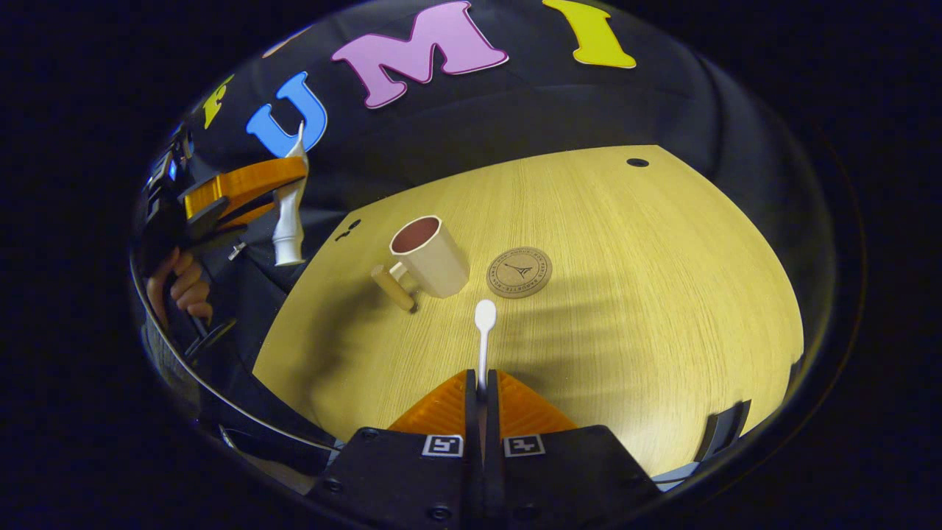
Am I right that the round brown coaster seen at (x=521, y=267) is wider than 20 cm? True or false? false
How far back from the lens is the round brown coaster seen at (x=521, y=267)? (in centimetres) 32.0 cm
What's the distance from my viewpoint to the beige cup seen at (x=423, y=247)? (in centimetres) 26.9 cm
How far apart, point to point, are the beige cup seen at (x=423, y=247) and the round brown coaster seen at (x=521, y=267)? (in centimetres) 13.7 cm
